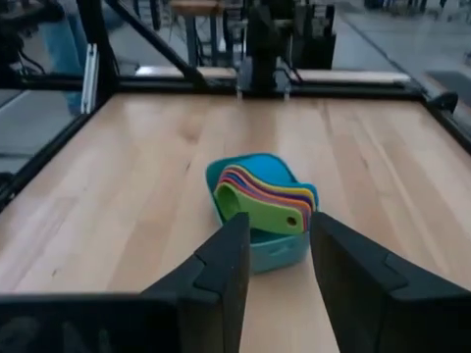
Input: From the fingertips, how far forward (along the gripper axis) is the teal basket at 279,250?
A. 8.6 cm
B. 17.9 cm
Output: B
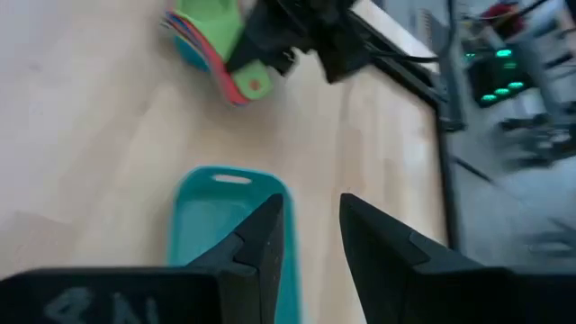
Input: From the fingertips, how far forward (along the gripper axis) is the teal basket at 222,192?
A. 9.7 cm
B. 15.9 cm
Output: B
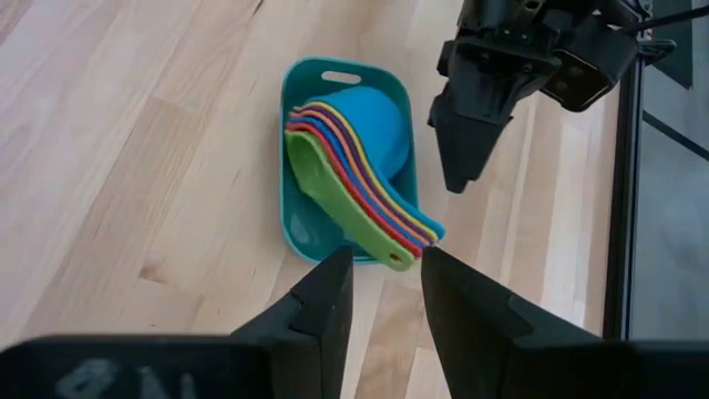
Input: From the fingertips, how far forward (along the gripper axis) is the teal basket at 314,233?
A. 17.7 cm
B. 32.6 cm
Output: A
